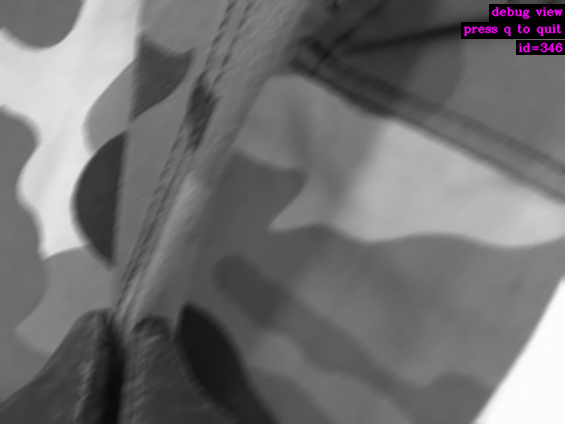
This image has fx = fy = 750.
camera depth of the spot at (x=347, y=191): 229 mm
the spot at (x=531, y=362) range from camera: 227 mm
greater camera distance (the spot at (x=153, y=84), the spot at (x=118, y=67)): the spot at (x=118, y=67)
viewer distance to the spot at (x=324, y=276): 230 mm
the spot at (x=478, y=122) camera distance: 223 mm
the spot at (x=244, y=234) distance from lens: 232 mm
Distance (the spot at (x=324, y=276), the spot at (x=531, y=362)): 63 mm
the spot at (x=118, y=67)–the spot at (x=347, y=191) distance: 79 mm
